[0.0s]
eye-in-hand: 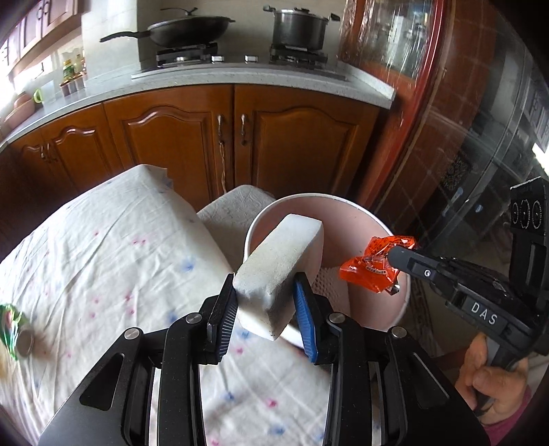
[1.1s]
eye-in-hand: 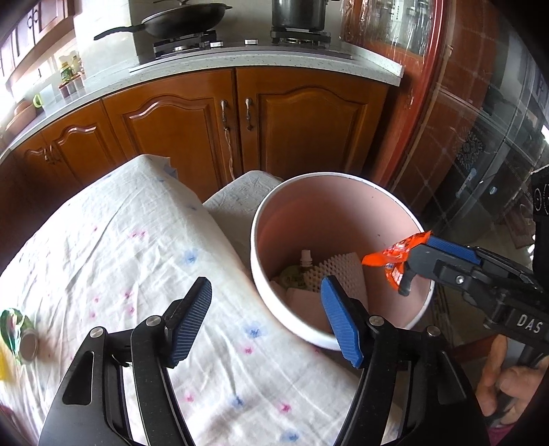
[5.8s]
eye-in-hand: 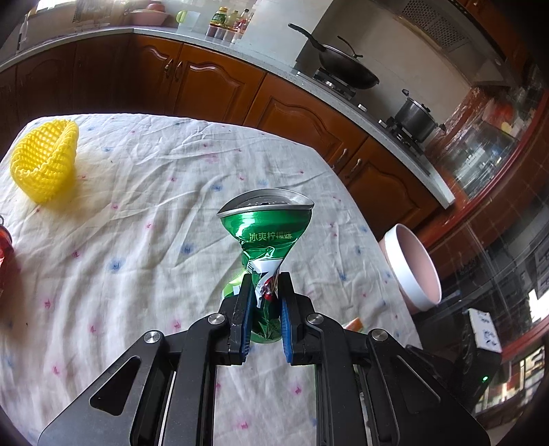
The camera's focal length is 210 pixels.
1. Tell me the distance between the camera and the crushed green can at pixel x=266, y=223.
roughly 8.8 cm
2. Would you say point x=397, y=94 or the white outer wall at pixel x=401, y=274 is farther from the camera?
point x=397, y=94
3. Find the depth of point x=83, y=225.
roughly 15.4 cm
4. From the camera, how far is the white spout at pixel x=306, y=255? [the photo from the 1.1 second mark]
roughly 33.4 cm
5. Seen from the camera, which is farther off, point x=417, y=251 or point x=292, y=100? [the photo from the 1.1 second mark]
point x=292, y=100
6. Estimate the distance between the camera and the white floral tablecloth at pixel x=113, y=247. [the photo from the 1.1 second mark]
roughly 20.6 cm
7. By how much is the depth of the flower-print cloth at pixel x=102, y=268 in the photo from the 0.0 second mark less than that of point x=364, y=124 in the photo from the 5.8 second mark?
42.6 cm
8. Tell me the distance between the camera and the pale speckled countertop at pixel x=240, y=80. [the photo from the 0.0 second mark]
roughly 45.7 cm
